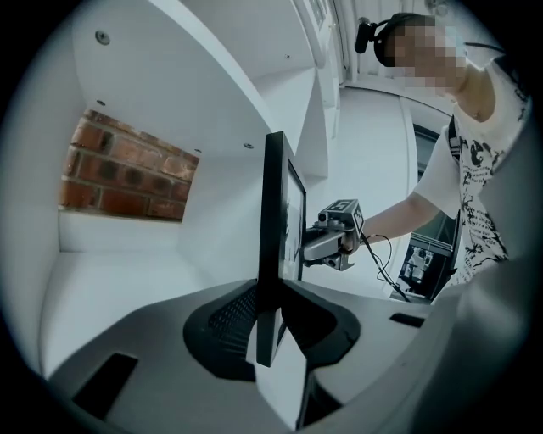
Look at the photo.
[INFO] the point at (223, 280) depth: 20 cm
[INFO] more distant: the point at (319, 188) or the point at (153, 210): the point at (319, 188)
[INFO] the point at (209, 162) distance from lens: 24 cm
